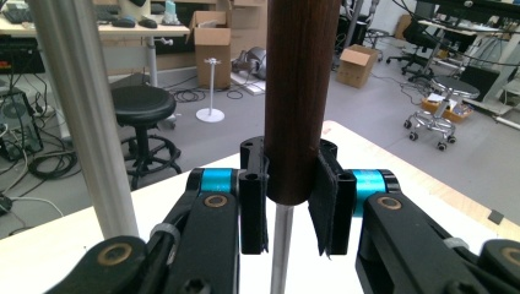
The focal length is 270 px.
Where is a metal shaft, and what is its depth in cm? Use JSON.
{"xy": [283, 211], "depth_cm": 10.6}
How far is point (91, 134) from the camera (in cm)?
11.6
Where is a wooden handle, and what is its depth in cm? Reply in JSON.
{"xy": [302, 20], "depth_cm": 7.1}
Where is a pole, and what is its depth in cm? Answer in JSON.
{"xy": [64, 17], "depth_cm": 9.2}
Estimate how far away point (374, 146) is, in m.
0.73
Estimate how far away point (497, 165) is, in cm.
198.4
